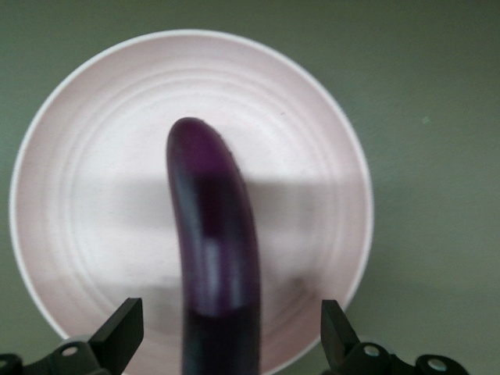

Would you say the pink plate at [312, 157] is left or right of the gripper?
right
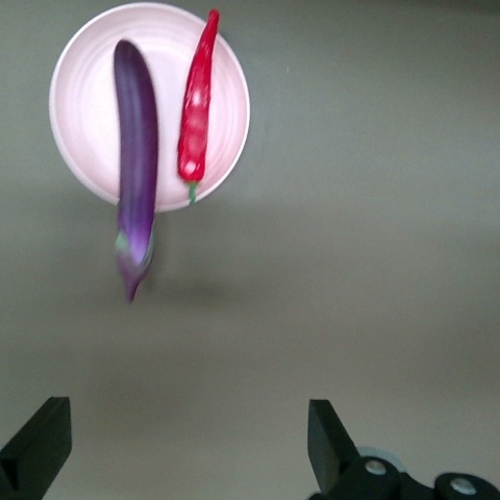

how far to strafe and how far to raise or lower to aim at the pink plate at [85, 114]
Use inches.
left 5in; up 7in
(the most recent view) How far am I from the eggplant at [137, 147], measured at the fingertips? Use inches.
approximately 11in
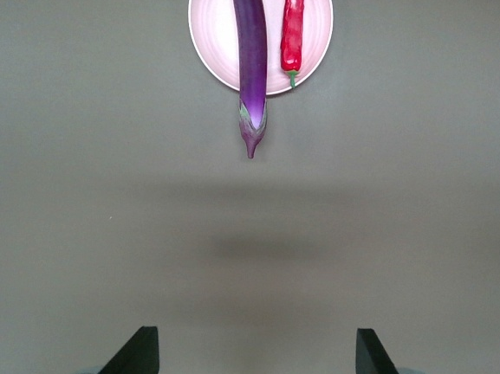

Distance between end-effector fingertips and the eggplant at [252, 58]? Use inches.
approximately 15in
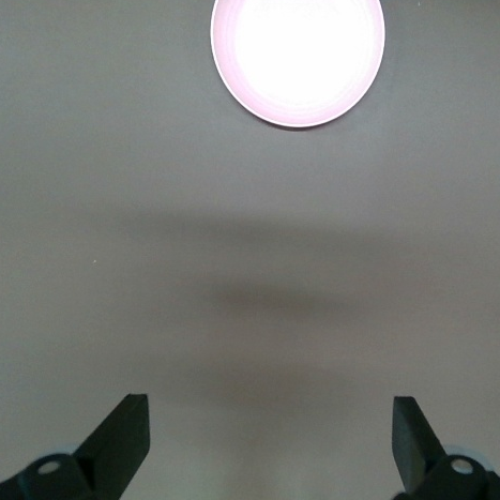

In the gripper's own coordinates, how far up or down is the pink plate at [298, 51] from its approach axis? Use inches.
up 10in
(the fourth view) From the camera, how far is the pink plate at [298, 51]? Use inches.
approximately 19in
